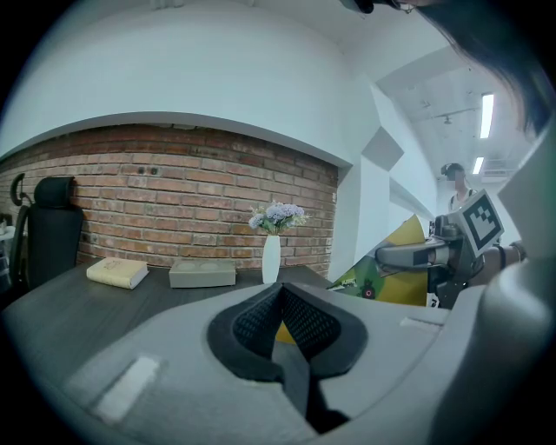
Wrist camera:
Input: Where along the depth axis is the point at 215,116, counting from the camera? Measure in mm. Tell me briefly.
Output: Estimated at 420 millimeters.
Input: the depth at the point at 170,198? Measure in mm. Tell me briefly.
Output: About 490 millimeters from the camera.
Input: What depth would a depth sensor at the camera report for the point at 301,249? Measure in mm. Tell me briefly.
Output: Close to 785 millimeters.
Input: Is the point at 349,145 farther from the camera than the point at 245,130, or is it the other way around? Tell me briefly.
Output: The point at 349,145, by depth.
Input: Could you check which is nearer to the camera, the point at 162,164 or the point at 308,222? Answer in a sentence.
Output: That's the point at 162,164.
